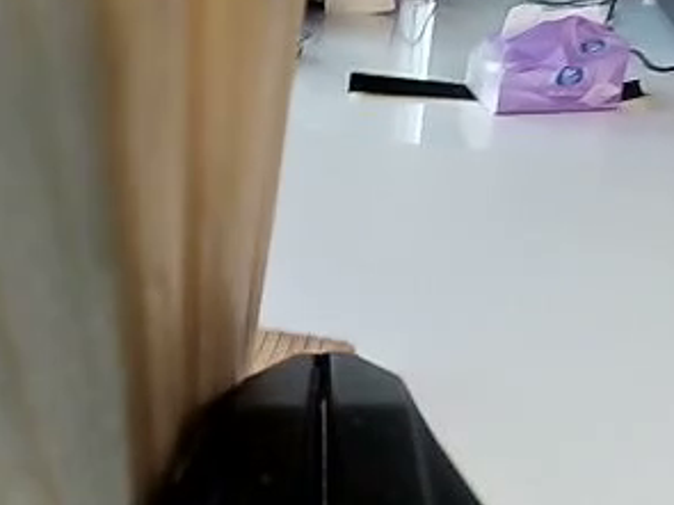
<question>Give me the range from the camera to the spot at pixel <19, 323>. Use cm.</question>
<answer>6.5cm.</answer>
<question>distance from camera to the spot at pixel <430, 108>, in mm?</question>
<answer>677mm.</answer>
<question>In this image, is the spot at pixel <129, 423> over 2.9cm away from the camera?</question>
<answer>Yep.</answer>
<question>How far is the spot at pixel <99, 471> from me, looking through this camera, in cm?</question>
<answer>7.2cm.</answer>
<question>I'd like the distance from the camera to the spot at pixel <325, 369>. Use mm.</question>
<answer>91mm.</answer>
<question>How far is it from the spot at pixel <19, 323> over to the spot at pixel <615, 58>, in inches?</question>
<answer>26.2in.</answer>
